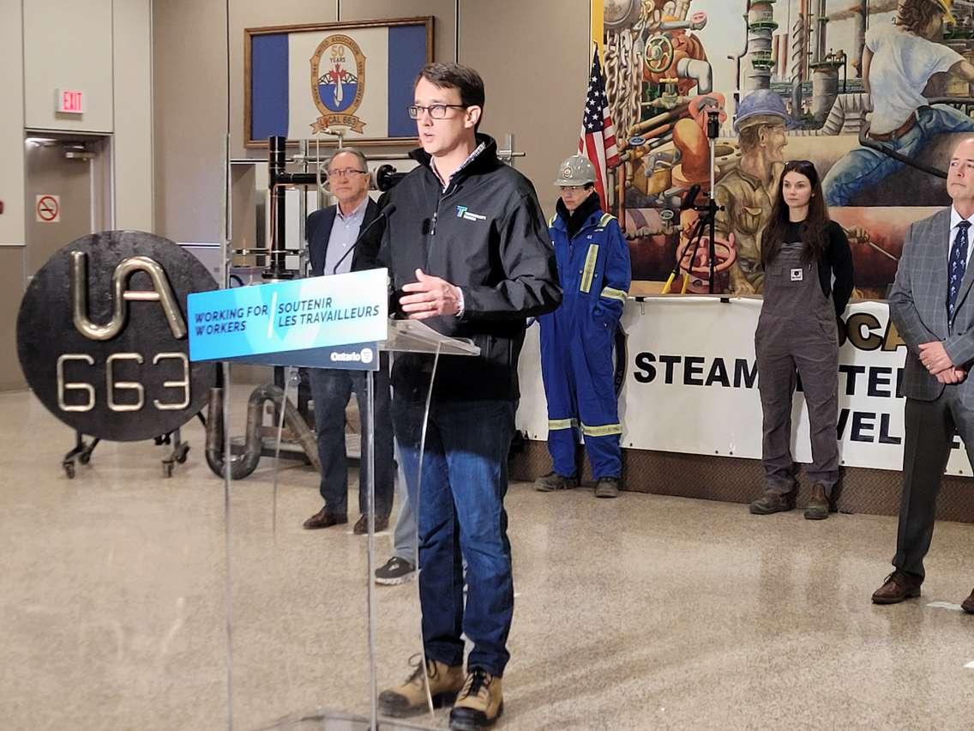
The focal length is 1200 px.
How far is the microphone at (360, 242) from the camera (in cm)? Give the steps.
Edge pixels: (382, 197), (337, 273)
True size parallel to the image plane ≈ 20.6 cm
Apparent size = √((382 − 337)² + (273 − 197)²) = 88 px
Depth = focal length × true size / apparent size = 1200 × 20.6 / 88 = 280.9 cm
